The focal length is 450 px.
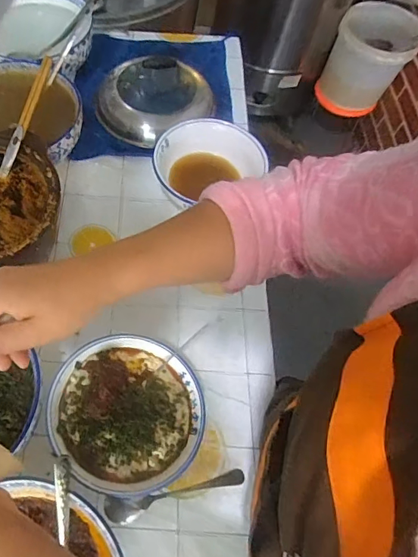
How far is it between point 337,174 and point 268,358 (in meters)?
0.361

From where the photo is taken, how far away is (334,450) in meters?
0.287

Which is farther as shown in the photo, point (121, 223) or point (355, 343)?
point (121, 223)

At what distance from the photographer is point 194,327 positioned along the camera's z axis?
0.672 m

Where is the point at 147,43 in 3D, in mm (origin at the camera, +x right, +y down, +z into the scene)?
(-136, -507, 944)

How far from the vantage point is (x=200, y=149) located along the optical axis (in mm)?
783

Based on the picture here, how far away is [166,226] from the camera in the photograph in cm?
40.0

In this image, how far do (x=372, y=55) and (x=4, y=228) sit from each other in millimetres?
1447

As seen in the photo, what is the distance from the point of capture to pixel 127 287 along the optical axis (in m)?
0.361

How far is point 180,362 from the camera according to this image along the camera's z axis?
565mm

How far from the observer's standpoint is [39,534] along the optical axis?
0.340 meters

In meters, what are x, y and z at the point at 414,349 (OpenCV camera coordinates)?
(0.108, 0.038, 0.276)

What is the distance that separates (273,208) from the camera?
0.406m

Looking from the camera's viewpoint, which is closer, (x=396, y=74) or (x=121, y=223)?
(x=121, y=223)

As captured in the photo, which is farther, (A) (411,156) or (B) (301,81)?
(B) (301,81)

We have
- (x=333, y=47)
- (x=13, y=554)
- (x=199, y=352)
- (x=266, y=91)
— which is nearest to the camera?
(x=13, y=554)

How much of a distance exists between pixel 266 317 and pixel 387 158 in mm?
389

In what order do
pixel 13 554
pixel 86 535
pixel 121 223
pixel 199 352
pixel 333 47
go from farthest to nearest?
1. pixel 333 47
2. pixel 121 223
3. pixel 199 352
4. pixel 86 535
5. pixel 13 554

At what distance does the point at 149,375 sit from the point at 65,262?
9.82 inches

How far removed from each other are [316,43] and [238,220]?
4.761ft

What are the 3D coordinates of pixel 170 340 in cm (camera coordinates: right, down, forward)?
(-6.2, 9.1, 66.9)

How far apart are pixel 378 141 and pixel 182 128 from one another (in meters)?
1.233

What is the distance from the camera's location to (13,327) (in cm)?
32.9
